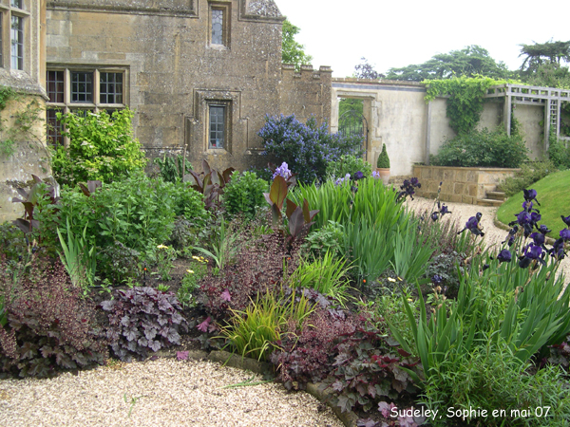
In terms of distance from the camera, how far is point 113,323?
3324 millimetres

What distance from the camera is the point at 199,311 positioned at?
3.69 m

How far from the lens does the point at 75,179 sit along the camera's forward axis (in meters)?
7.42

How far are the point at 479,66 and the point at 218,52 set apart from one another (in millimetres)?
27975

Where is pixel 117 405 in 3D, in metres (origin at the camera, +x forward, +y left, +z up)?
(2.78, 0.92, -1.06)

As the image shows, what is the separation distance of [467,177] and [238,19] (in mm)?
6572

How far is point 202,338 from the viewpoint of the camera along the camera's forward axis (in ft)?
11.3

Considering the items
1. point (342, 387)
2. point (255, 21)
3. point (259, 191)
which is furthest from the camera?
point (255, 21)

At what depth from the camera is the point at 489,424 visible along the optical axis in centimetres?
230

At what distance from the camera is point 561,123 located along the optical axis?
625 inches

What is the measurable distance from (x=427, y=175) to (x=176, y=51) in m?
7.67

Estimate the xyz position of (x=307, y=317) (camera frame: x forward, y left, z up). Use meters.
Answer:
(3.33, -0.15, -0.68)

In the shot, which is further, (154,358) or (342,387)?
(154,358)

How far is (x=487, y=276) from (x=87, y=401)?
7.78 feet

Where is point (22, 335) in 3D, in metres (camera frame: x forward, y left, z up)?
(3.11, 1.61, -0.75)

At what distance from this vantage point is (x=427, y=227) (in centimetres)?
484

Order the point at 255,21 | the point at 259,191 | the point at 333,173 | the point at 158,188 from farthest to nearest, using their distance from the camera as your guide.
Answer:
the point at 255,21, the point at 333,173, the point at 259,191, the point at 158,188

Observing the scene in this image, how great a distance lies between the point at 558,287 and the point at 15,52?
21.6ft

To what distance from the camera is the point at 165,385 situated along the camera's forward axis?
3.02 meters

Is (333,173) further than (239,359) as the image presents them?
Yes

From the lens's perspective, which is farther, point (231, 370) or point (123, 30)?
point (123, 30)

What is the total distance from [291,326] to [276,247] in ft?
3.30

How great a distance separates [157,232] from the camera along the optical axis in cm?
415
